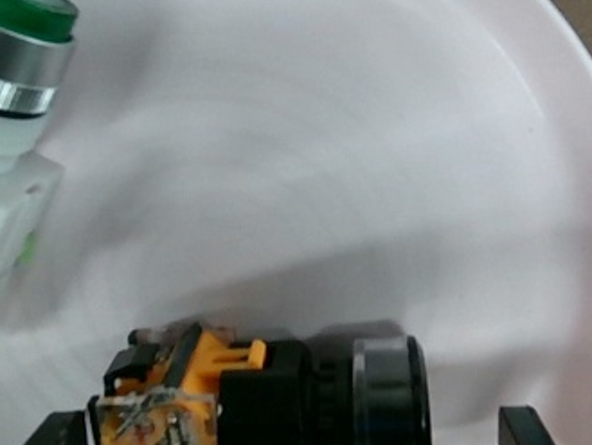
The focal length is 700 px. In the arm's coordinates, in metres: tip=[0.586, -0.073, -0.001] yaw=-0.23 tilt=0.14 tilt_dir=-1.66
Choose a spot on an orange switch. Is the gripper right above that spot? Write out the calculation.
Orange switch: at (256, 436)
Going straight down, the gripper lands at: (292, 420)
Error right in the image: about -0.006 m
Error up in the image: about 0.013 m (measured in the arm's xy plane; from this camera angle, the point appears below the landing spot)
Image right, in the arm's axes = (cos(yaw), sin(yaw)) = (cos(-0.23), sin(-0.23)) = (0.974, -0.228)
Image up, in the arm's axes = (-sin(yaw), cos(yaw)) = (0.228, 0.974)
Move = error right * image right + error up * image up = -0.006 * (0.974, -0.228) + 0.013 * (0.228, 0.974) = (-0.003, 0.014) m
Target = tip + move = (0.586, -0.073) + (-0.003, 0.014) = (0.583, -0.059) m
Distance to move = sqrt((-0.003)^2 + 0.014^2) = 0.014 m
Lined up (within 0.02 m)? 0.014 < 0.02, so yes
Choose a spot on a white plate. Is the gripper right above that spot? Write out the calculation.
White plate: at (479, 94)
Going straight down, the gripper lands at: (292, 420)
Error right in the image: about 0.042 m
Error up in the image: about 0.077 m
Image right, in the arm's axes = (cos(yaw), sin(yaw)) = (cos(-0.23), sin(-0.23)) = (0.974, -0.228)
Image up, in the arm's axes = (-sin(yaw), cos(yaw)) = (0.228, 0.974)
Move = error right * image right + error up * image up = 0.042 * (0.974, -0.228) + 0.077 * (0.228, 0.974) = (0.058, 0.065) m
Target = tip + move = (0.586, -0.073) + (0.058, 0.065) = (0.644, -0.008) m
Distance to move = sqrt(0.058^2 + 0.065^2) = 0.087 m
Lined up (within 0.02 m)? 0.087 >= 0.02, so no
